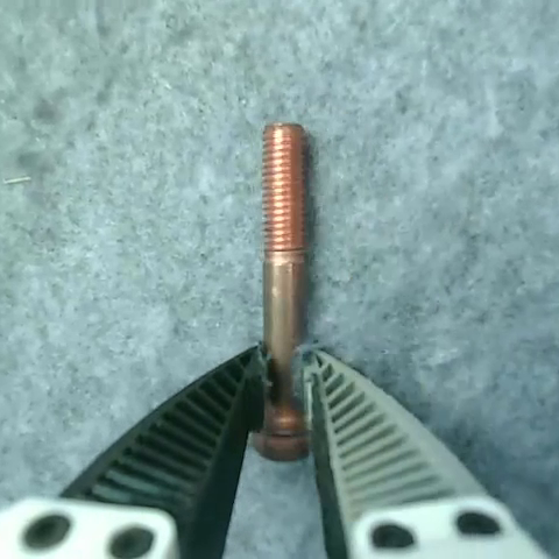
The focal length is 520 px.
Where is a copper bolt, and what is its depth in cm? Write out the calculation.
Pixel: (283, 437)
Opposite edges: (281, 124), (281, 460)
Apparent size = 460 - 124 = 336 px
Real size ~ 7.7 cm
Depth = focal length * real size / apparent size = 520 * 7.7 / 336 = 11.9 cm
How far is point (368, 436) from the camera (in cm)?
9.4
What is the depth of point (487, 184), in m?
0.11
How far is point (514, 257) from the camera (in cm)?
11.6
